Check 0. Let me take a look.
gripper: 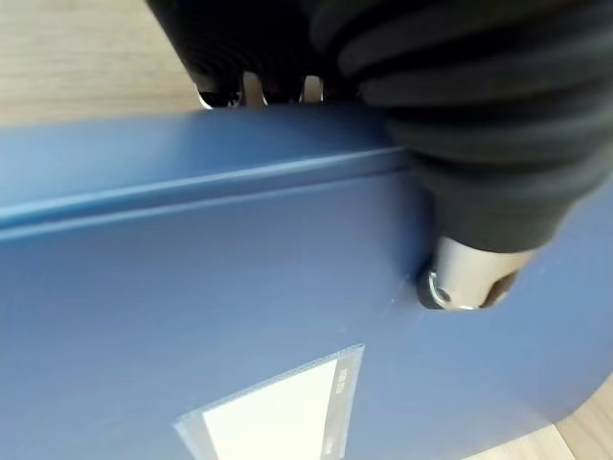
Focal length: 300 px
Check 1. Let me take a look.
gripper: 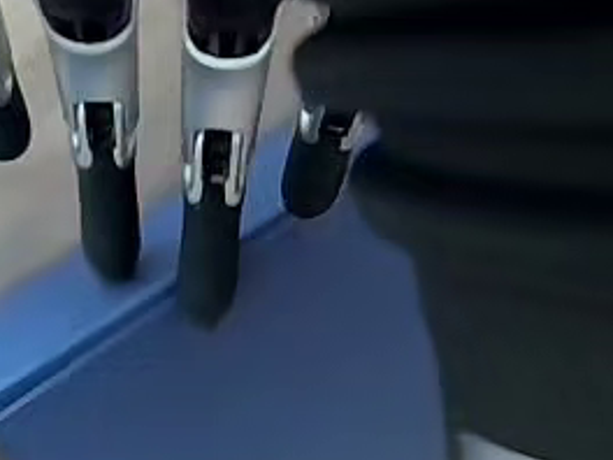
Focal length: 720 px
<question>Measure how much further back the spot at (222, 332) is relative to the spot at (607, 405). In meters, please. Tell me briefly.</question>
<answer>About 0.102 m.</answer>
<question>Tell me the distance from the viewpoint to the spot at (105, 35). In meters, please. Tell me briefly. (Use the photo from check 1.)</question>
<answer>Estimated at 0.131 m.</answer>
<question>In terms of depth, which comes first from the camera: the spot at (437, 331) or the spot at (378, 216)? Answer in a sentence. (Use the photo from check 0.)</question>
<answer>It's the spot at (378, 216).</answer>
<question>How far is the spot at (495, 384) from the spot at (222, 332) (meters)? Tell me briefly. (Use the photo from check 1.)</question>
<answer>0.106 m</answer>
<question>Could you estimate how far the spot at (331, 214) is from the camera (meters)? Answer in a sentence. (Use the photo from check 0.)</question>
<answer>The camera is 0.068 m from the spot at (331, 214).</answer>
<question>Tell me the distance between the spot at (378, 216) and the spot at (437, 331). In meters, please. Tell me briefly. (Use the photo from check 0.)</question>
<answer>Roughly 0.057 m in a straight line.</answer>
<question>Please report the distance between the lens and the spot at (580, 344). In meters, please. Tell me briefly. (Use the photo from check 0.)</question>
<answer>Around 0.145 m.</answer>
